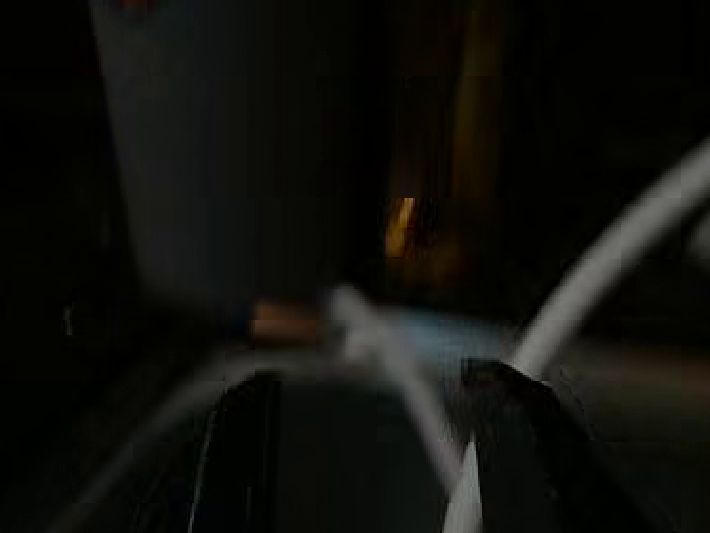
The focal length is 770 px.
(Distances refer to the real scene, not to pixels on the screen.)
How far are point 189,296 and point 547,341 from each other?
0.185 metres

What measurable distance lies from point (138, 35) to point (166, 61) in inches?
0.63

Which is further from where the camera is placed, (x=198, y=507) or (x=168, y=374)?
(x=168, y=374)

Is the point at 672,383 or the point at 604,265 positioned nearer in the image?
the point at 604,265

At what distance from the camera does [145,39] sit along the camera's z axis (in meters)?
0.301

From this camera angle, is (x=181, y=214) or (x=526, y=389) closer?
(x=526, y=389)

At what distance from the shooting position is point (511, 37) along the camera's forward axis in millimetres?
339

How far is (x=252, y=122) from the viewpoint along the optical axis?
0.309 metres

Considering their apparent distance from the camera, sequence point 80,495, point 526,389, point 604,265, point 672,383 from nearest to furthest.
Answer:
point 526,389
point 604,265
point 80,495
point 672,383

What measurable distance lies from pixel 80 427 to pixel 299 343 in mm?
112

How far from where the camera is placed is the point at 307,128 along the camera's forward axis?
12.47 inches

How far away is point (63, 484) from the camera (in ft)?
0.891

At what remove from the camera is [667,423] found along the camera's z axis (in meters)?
0.323

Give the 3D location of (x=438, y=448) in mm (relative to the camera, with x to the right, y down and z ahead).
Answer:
(35, 77, 327)

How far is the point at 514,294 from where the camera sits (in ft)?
1.199

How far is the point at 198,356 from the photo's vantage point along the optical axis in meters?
0.358

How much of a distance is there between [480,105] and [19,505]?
0.243 metres

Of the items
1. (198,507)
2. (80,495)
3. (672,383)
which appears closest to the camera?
(198,507)

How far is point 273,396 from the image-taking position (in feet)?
0.308

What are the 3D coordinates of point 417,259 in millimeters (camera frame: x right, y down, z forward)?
(30, -4, 372)

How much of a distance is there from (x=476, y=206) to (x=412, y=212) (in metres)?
0.030

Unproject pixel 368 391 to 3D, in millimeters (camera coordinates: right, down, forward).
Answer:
(5, 56, 347)

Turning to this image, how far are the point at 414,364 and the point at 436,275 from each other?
4.8 cm
